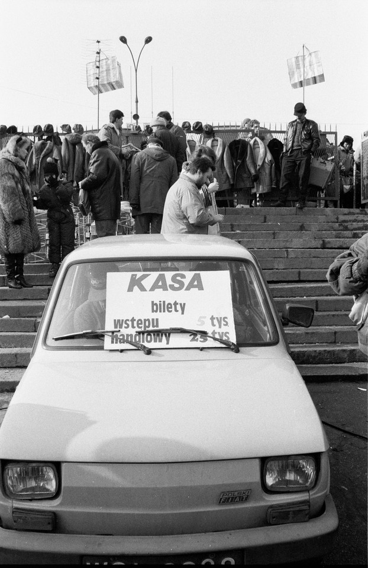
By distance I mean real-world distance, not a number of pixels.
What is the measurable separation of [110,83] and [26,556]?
22745 millimetres

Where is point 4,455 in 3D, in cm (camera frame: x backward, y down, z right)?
(-237, 73, -76)

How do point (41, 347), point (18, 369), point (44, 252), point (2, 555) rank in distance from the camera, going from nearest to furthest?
point (2, 555) → point (41, 347) → point (18, 369) → point (44, 252)

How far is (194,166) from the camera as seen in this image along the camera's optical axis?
5.98 metres

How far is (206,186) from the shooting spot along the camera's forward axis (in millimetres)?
6680

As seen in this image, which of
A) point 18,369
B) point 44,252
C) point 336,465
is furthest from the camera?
point 44,252

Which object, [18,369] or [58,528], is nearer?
[58,528]

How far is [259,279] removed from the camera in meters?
3.48

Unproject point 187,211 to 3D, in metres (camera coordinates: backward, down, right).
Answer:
(-5.91, -0.77, 0.04)

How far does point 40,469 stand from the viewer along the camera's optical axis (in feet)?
7.77

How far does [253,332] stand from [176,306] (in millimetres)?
480

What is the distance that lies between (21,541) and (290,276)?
21.7ft

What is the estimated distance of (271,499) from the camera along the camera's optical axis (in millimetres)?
2346

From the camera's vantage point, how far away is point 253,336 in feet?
10.6

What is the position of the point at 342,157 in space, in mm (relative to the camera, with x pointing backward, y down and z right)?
(-13492, -3043, 3828)

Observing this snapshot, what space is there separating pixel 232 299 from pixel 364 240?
2.73 feet

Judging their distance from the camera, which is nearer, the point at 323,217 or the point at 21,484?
the point at 21,484

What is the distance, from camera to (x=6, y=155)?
743 cm

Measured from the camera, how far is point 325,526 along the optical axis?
7.73 feet

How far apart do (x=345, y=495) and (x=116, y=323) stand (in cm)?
186

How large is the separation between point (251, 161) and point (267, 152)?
0.45 m

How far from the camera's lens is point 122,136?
14.6 m

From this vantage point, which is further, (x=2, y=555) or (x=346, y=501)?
(x=346, y=501)
